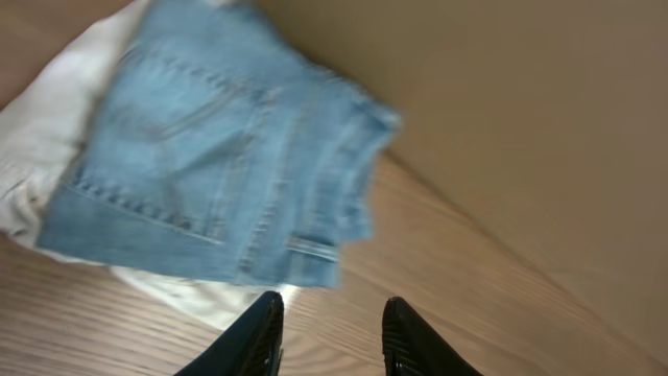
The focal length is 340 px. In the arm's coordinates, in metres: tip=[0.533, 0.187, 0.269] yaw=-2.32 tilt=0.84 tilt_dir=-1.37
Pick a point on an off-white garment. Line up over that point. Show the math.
Off-white garment: at (45, 116)
Where the gripper would land: (194, 274)
Offset right in the picture ≈ -0.104 m
Offset up in the picture ≈ 0.108 m
Picture right, in the arm's axes = (cos(yaw), sin(yaw)) = (cos(-2.32), sin(-2.32)) = (-0.681, -0.732)
Picture up, in the arm's axes = (-sin(yaw), cos(yaw)) = (0.732, -0.681)
Move = offset right × picture right + offset up × picture up = -0.104 × (-0.681, -0.732) + 0.108 × (0.732, -0.681) = (0.150, 0.003) m
Target = tip + move = (0.533, 0.187) + (0.150, 0.003) = (0.683, 0.190) m
Length of the move = √(0.150² + 0.003²) = 0.150 m
Lined up already (within 0.02 m)? 0.150 ≥ 0.02, so no
